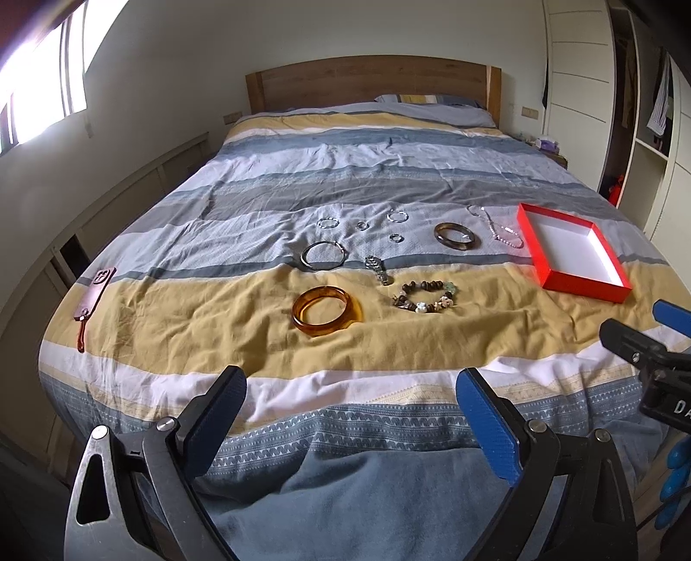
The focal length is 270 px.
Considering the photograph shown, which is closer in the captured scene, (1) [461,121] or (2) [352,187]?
(2) [352,187]

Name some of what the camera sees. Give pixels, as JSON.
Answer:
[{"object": "small charm chain", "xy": [376, 270]}, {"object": "dark bangle", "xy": [456, 236]}, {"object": "thin hoop", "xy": [324, 256]}, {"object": "silver chain", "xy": [497, 227]}, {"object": "bead bracelet", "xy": [425, 297]}, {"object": "amber bangle", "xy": [326, 310]}]

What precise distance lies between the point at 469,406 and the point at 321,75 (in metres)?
2.030

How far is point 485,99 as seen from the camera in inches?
53.99

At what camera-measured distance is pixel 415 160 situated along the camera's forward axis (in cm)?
74.0

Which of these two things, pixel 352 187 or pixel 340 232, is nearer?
pixel 340 232

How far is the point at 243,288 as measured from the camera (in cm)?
36.0

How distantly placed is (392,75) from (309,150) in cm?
113.7

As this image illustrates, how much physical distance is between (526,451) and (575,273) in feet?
1.488

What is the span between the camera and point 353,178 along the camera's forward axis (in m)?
0.632

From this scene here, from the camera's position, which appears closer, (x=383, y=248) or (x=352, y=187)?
(x=383, y=248)

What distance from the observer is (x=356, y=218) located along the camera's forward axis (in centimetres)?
47.9

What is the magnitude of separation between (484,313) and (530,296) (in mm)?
96

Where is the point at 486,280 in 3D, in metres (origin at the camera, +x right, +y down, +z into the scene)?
(0.189, -0.019, 0.336)

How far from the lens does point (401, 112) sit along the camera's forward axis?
1295 millimetres

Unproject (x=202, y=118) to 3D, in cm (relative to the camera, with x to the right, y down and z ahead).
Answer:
(-120.5, -143.2, 157.0)

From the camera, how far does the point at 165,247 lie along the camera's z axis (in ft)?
1.496

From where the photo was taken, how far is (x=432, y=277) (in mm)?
350
